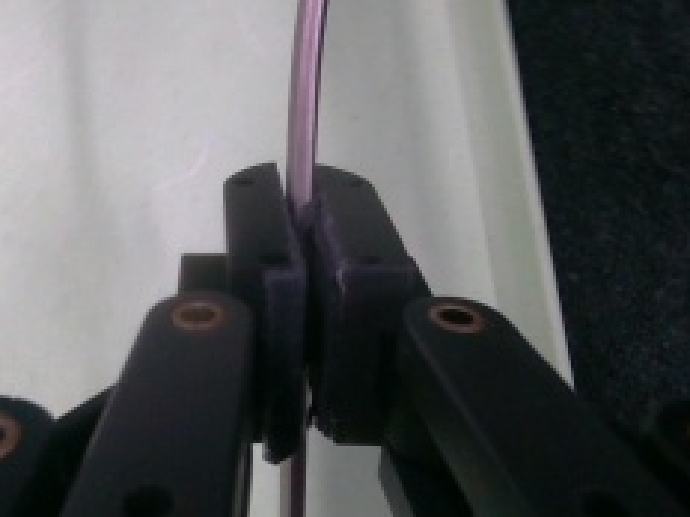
1. What distance is pixel (670, 150) from the camera at, in cm?
~17.8 centimeters.
2. Could you estimate how far pixel (477, 280) is from the camera, in cm?
~16.6 centimeters.
3. distance camera pixel (307, 239)
(Unit: cm)
~10.0 centimeters.
4. What distance is pixel (34, 432) from the camera at, in cm?
~6.0 centimeters.
5. Next: pixel (397, 337) or pixel (626, 352), which is closer to the camera?
Pixel (397, 337).
6. What's the z-distance of pixel (465, 432) from the camera, in cm?
~6.6 centimeters.
